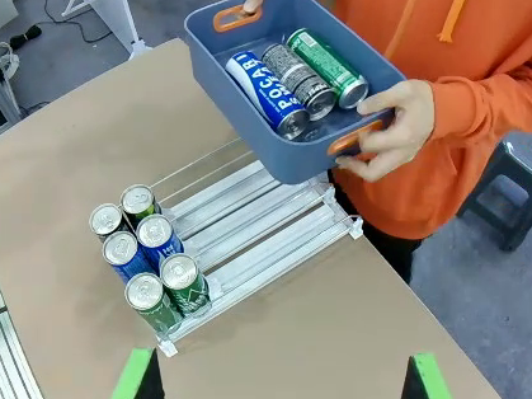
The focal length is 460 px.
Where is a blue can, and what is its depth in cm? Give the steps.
Location: (125, 256)
Edges: (111, 265), (139, 249)
Size in the image = √((139 - 111)² + (265 - 249)²) = 32 px
Real size ≈ 4.5 cm
Distance = focal length × real size / size in the image = 460 × 4.5 / 32 = 64.7 cm
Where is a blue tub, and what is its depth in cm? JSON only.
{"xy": [220, 32], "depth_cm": 60.2}
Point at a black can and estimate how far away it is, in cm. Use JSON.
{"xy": [316, 95], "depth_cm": 55.0}
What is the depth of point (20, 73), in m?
2.25
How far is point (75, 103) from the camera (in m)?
0.94
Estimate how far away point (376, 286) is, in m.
0.73
